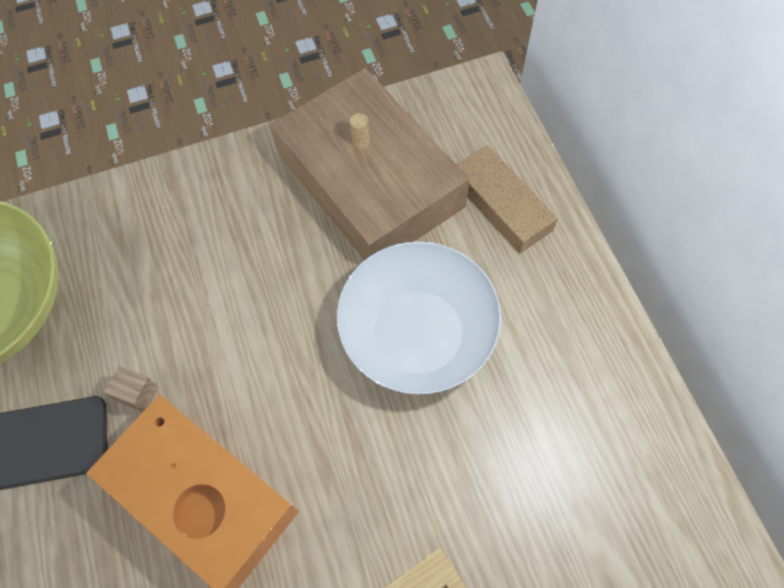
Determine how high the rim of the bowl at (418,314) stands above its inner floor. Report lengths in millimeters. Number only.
46

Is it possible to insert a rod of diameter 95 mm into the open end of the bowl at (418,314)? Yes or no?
yes

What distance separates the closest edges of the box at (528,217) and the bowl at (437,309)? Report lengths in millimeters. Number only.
65

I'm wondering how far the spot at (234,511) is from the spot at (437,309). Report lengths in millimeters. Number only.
274

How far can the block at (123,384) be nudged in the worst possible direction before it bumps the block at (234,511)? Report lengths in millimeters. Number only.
19

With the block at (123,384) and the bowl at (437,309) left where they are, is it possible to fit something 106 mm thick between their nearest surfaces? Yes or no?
yes

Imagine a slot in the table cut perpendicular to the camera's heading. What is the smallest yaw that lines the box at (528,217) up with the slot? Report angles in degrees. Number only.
54

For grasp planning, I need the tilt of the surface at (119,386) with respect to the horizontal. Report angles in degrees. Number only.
0

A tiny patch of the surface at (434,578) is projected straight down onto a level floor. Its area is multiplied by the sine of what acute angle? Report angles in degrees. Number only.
90

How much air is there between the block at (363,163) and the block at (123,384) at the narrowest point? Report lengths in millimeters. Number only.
242

